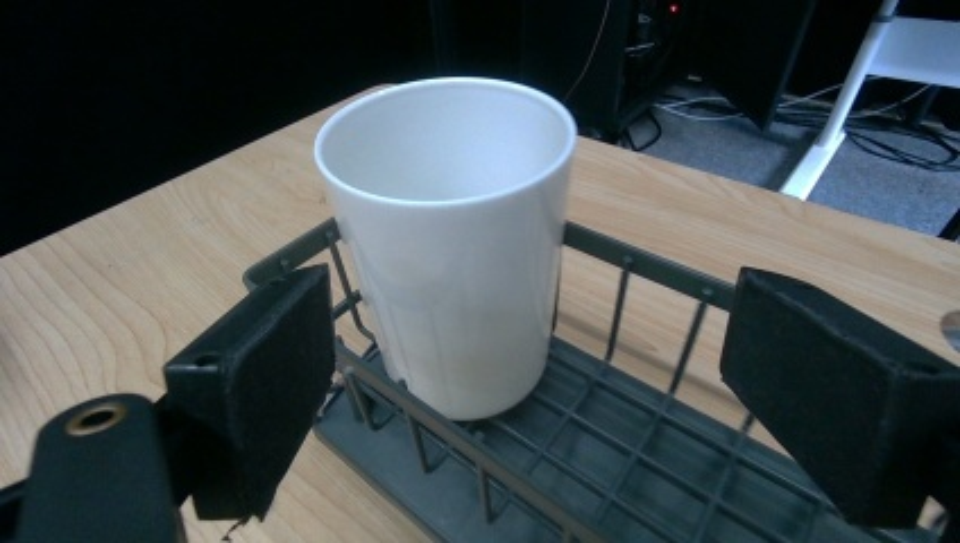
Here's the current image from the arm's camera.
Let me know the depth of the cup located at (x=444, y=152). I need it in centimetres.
17.6 centimetres or so.

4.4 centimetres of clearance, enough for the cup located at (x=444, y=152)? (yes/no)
No

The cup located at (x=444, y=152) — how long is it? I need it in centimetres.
It's 11.4 centimetres long.

